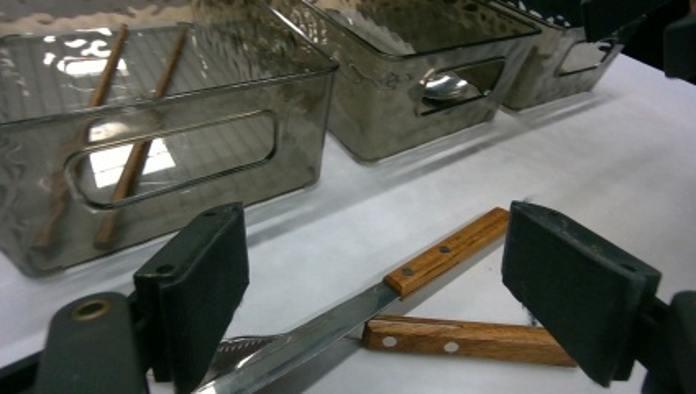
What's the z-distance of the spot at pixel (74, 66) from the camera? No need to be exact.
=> 11 in.
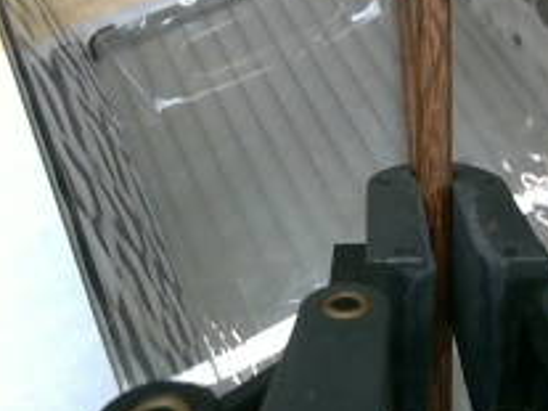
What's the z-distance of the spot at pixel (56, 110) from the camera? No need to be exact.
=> 7 in.
